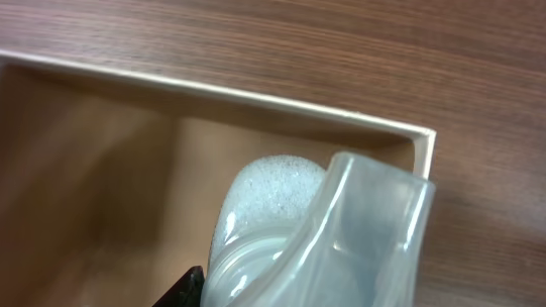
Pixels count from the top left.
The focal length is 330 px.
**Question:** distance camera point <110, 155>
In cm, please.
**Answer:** 23.0 centimeters

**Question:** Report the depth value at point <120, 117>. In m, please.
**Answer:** 0.229 meters

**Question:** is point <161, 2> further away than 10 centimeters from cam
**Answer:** yes

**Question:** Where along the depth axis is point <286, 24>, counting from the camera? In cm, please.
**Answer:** 23.4 centimeters

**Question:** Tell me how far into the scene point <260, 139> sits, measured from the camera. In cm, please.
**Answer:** 22.5 centimeters

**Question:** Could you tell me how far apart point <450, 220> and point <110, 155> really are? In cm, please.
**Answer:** 23.8 centimeters

